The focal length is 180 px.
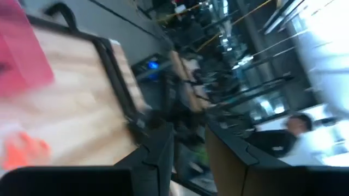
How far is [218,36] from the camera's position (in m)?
4.18

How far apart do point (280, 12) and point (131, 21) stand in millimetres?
3081

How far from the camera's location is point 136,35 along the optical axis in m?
3.44

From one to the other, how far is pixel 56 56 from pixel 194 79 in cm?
170.9

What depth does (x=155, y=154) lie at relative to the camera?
0.07 m

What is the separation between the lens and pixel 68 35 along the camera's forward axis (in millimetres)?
552

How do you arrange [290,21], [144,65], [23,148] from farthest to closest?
[290,21], [144,65], [23,148]

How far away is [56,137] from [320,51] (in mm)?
4209

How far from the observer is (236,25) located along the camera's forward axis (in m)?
4.04

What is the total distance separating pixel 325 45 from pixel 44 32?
4.17 m

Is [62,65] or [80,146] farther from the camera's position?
[62,65]

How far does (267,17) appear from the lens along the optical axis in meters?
3.81

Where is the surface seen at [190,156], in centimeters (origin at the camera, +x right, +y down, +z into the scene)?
(3.8, 15.2, 47.3)

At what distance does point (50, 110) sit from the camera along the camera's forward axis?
403 mm

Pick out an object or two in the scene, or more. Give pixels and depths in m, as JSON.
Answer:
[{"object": "red tray", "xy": [21, 49], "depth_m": 0.366}]

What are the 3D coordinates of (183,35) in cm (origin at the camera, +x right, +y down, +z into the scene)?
(19.6, -163.2, 448.7)

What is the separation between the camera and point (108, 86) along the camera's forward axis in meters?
0.64

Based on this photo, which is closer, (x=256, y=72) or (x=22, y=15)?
(x=22, y=15)
